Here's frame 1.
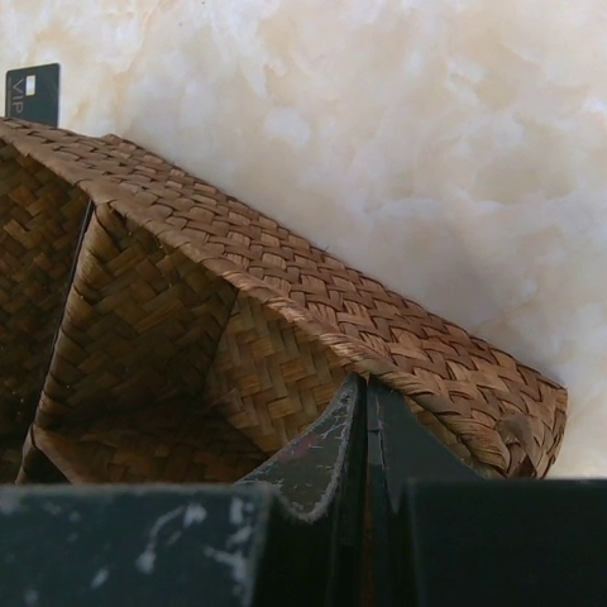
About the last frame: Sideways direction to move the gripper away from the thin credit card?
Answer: right
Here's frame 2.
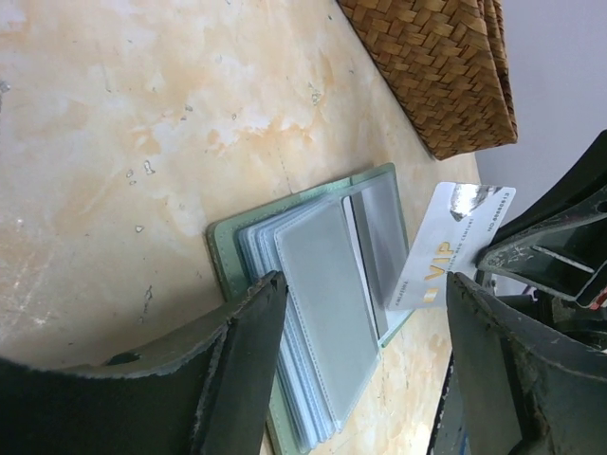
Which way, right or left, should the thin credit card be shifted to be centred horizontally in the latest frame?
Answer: left
